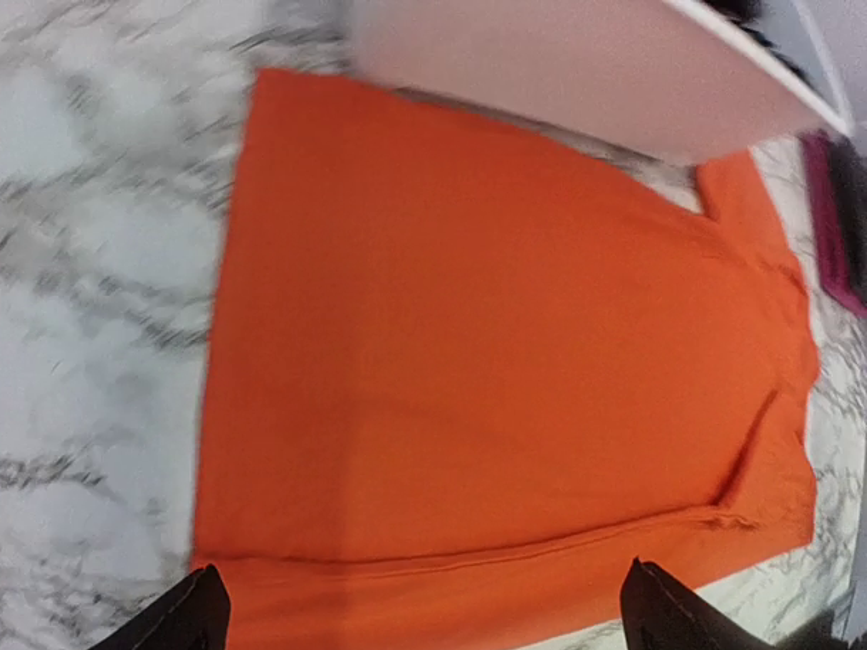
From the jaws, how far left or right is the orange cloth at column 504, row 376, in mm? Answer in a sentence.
The left/right displacement of the orange cloth at column 504, row 376 relative to the tool tip is 48 mm to the right.

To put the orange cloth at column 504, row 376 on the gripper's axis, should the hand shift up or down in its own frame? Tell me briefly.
It's down in the gripper's frame.

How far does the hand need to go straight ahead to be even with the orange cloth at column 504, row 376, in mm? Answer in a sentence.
The along-axis distance from the fingertips to the orange cloth at column 504, row 376 works out to 188 mm.

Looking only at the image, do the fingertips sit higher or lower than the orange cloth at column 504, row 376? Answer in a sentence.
The fingertips are lower in the image.

